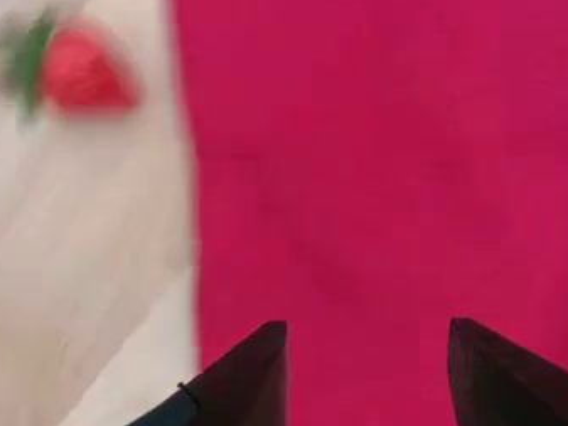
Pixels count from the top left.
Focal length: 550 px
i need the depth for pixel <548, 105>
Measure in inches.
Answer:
Maybe 7.8 inches.
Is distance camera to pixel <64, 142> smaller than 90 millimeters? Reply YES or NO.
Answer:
NO.
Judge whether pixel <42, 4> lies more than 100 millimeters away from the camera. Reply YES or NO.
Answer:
YES.
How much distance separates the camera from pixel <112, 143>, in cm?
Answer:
It's 22.1 centimeters away.
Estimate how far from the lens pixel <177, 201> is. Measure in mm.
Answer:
It's roughly 217 millimeters from the lens.
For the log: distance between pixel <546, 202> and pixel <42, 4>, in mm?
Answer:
Roughly 210 millimeters.
